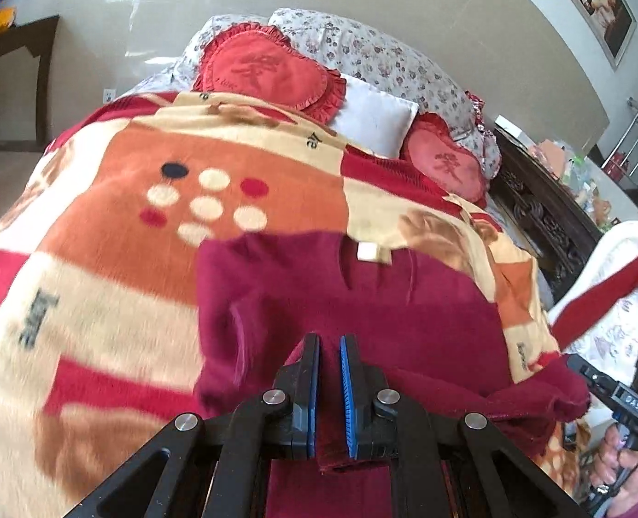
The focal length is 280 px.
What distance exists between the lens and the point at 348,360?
0.102 metres

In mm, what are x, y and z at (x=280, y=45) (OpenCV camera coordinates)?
(-117, -631, 660)

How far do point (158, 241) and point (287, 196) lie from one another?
16.2 centimetres

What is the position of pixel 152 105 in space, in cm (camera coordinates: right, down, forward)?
(-29.2, -27.2, 38.2)

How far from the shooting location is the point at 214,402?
170 millimetres

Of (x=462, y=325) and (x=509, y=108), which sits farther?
(x=509, y=108)

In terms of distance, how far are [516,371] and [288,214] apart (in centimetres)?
42.7

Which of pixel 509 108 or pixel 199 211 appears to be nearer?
pixel 199 211

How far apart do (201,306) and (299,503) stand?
7.02 inches

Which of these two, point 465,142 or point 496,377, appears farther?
point 465,142

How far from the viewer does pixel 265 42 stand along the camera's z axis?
25.70 inches

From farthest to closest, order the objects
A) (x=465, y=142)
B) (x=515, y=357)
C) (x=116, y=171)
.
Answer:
(x=465, y=142) > (x=515, y=357) > (x=116, y=171)

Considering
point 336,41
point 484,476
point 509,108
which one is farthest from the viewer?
point 509,108

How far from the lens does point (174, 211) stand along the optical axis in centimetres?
28.3

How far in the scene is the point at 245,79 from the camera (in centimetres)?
63.4

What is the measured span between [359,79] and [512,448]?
0.988 metres

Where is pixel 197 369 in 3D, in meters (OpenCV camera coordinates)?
(-0.099, 0.088, 0.203)

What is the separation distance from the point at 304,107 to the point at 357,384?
74.8 centimetres

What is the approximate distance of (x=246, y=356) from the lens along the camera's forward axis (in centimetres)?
19.0

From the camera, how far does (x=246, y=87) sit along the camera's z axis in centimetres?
63.3

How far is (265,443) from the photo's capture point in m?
0.065

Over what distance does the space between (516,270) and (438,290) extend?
42.7 cm

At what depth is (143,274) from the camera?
0.738ft
